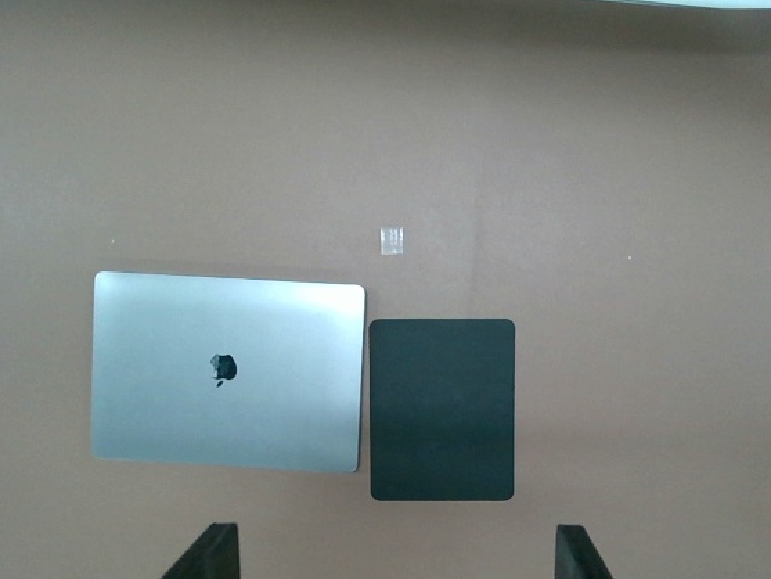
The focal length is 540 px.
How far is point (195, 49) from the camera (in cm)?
57.4
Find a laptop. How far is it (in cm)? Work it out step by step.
Pixel: (220, 370)
Edge pixels: (93, 365), (361, 379)
Size in the image = sqrt((361 - 93)**2 + (379 - 365)**2) = 268 px
Real size ~ 30.1 cm
Depth = focal length * real size / size in the image = 540 * 30.1 / 268 = 60.6 cm
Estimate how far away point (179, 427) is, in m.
0.599
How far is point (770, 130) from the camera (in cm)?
57.3
